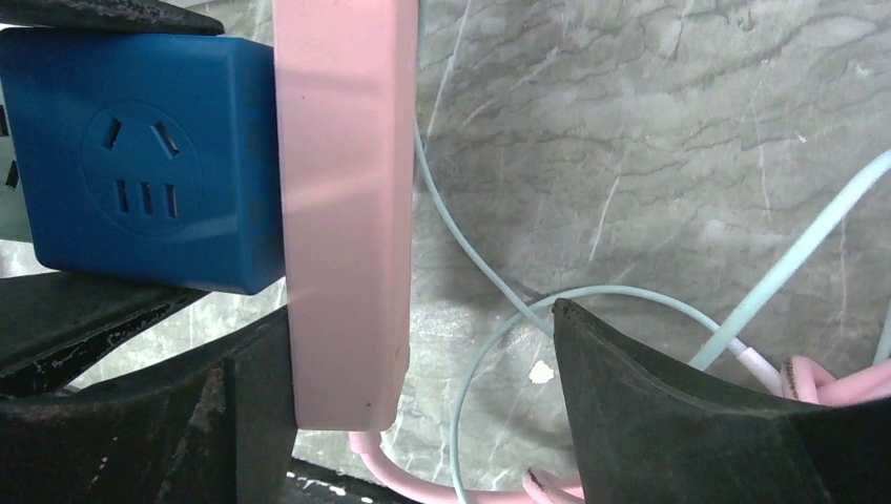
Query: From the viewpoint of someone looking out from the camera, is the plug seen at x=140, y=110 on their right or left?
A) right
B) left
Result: B
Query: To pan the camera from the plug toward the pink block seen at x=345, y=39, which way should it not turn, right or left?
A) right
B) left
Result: B
